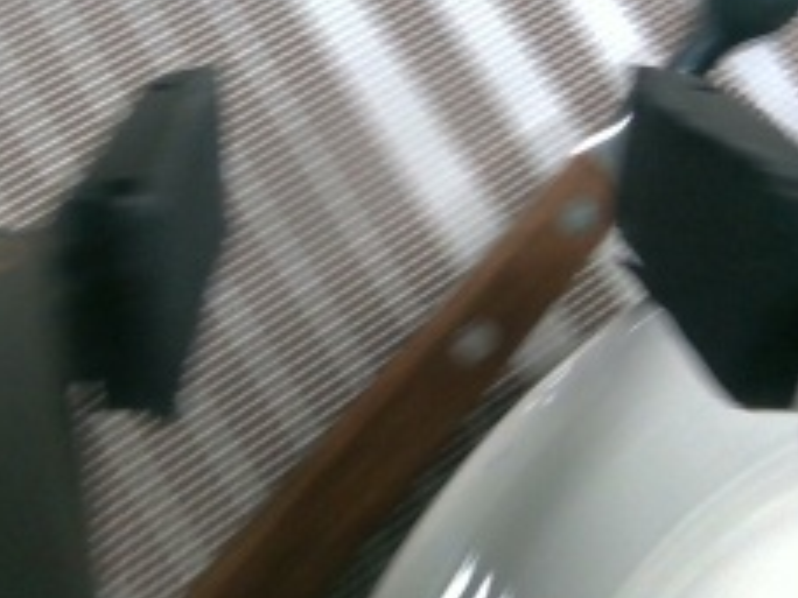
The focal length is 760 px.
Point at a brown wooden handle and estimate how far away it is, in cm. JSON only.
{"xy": [285, 557], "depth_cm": 12.1}
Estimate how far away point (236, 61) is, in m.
0.14
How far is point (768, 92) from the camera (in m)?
0.15
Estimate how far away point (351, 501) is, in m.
0.12
